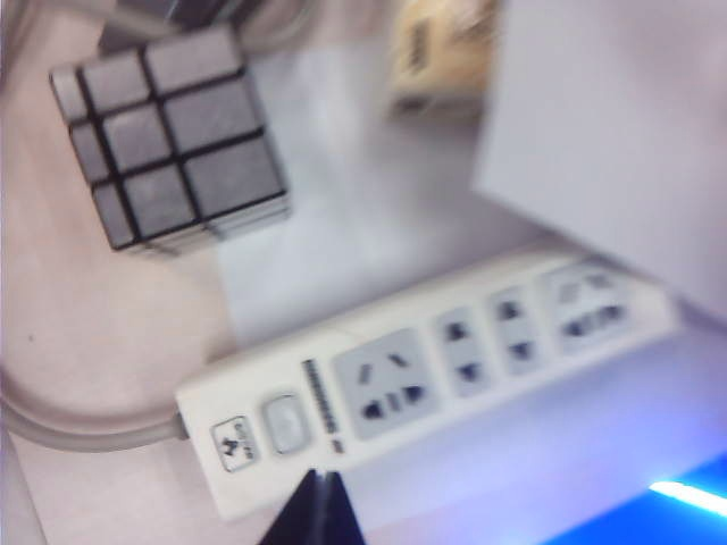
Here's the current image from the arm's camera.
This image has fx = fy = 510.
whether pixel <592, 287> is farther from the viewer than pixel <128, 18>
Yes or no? yes
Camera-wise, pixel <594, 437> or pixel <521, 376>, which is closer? pixel <521, 376>
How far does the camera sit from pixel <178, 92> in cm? 16.1 cm
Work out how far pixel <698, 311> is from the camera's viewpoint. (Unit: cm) 25.6 cm
